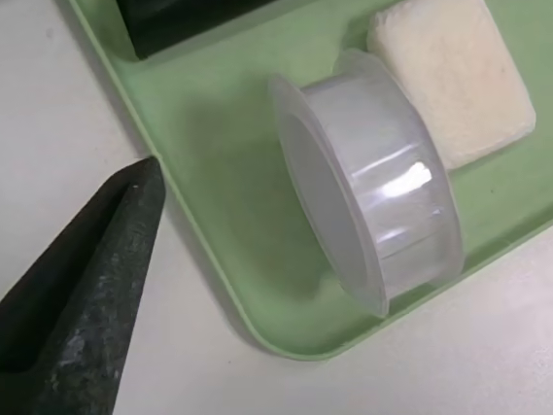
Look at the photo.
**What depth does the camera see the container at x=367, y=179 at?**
Roughly 0.212 metres.

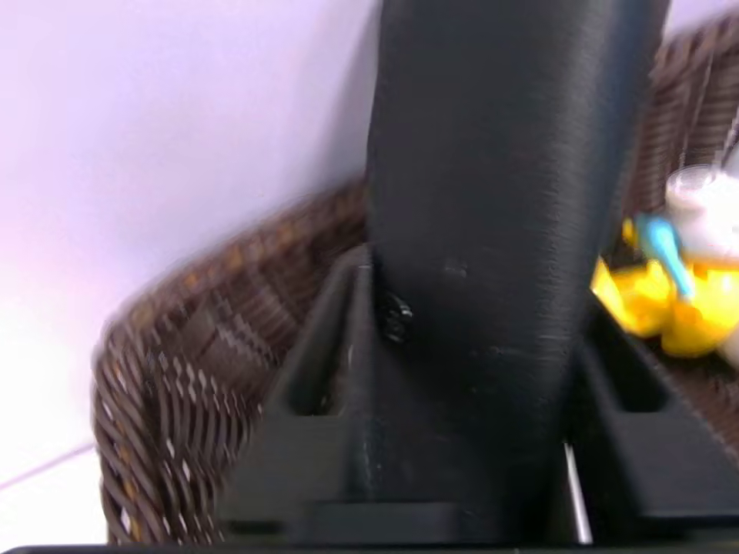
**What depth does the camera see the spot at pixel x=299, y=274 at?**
Roughly 0.192 metres.

